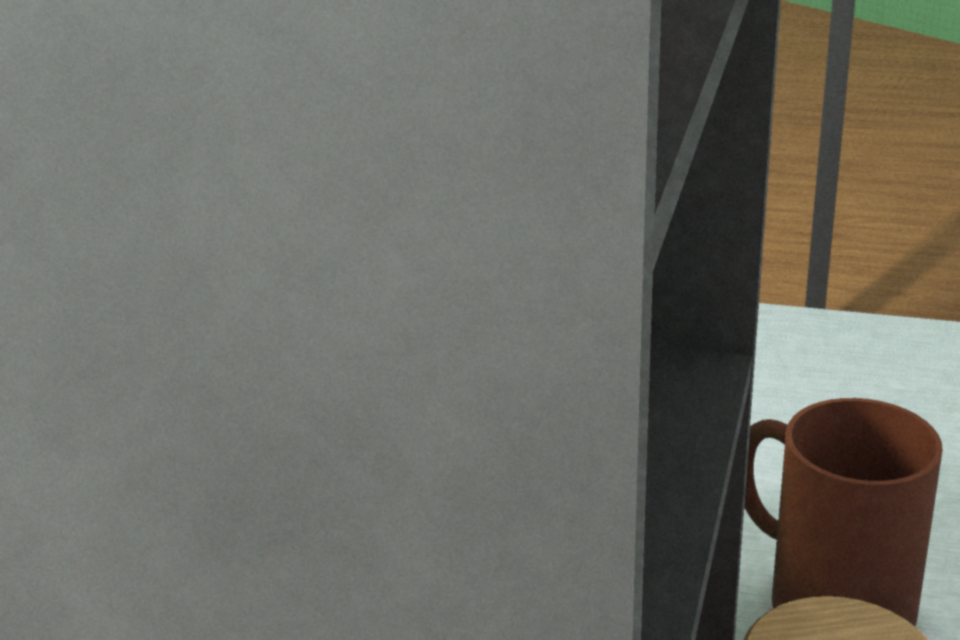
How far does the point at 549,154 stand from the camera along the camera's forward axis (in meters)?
0.278

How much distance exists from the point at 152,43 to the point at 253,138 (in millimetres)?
25

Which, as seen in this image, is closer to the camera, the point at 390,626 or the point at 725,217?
the point at 390,626

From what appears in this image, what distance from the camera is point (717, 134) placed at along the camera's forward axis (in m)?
0.582

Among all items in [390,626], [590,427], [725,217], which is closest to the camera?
[590,427]

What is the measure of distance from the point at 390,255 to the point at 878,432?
1.787 feet

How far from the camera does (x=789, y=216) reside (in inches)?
129.39

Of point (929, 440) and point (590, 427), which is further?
point (929, 440)

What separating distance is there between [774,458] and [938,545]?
0.115 meters

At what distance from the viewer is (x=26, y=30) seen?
0.962ft

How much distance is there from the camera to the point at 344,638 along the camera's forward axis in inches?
13.84

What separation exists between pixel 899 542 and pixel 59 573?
1.593 ft

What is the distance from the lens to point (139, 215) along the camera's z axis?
308mm

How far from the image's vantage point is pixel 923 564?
768mm

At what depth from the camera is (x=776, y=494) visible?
89.2 cm

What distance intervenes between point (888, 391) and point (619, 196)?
0.746 m

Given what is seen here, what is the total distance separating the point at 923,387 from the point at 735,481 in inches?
14.64

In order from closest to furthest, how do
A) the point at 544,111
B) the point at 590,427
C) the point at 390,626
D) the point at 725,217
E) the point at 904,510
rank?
the point at 544,111 < the point at 590,427 < the point at 390,626 < the point at 725,217 < the point at 904,510

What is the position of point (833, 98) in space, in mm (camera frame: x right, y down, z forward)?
(585, -367, 2544)

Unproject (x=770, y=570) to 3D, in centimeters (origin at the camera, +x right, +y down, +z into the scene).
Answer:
(15.7, 13.6, 83.3)

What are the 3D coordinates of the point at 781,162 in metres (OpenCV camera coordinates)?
(0.692, -0.361, 3.527)

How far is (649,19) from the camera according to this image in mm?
260

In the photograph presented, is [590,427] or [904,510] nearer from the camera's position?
[590,427]
